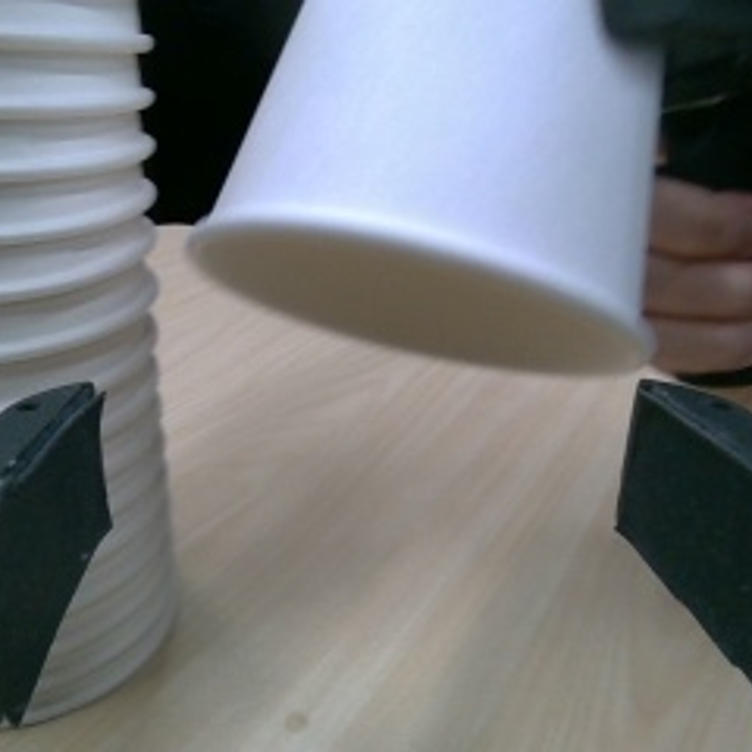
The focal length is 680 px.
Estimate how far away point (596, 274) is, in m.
0.097
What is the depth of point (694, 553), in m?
0.083
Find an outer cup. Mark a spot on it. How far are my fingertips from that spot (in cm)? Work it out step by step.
Where the fingertips would meet: at (355, 421), depth ≈ 11.4 cm
Outer cup: at (427, 220), depth ≈ 9.2 cm
Ahead = object depth − fingertip depth = 9.2 − 11.4 = -2.2 cm
Right of the fingertips ≈ 0.8 cm
Down from the fingertips ≈ -2.8 cm
Distance = √(ahead² + right² + down²) = √((-2.2)² + 0.8² + (-2.8)²) = 3.6 cm
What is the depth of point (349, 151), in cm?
9.7
